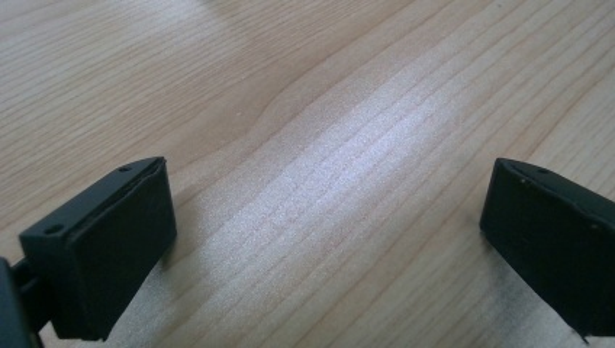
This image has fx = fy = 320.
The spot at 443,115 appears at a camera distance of 0.113 m.
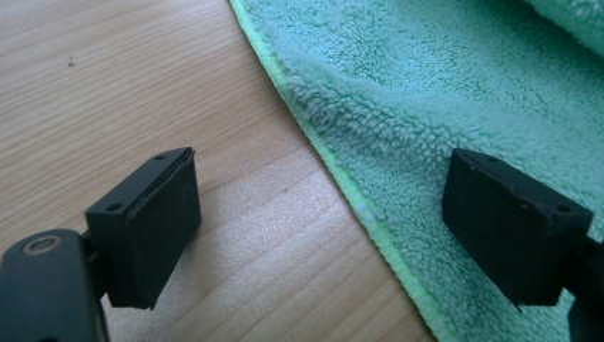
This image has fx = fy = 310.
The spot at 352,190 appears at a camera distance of 0.098 m.
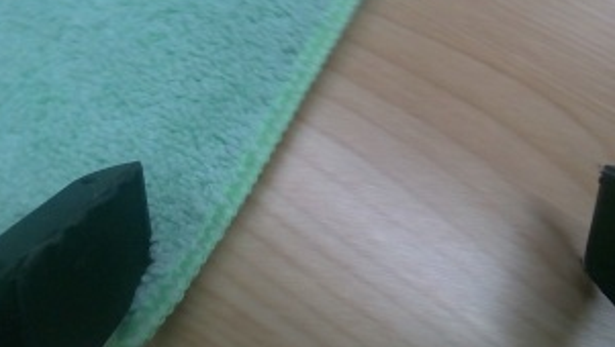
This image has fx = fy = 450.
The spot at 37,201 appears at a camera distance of 0.093 m.
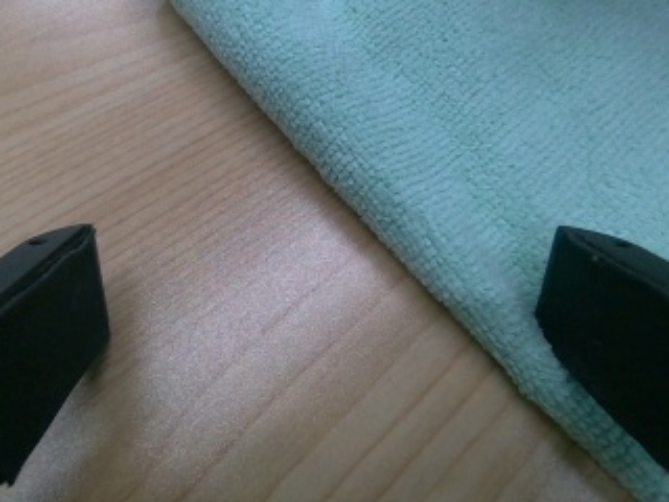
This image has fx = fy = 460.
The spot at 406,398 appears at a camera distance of 0.094 m.
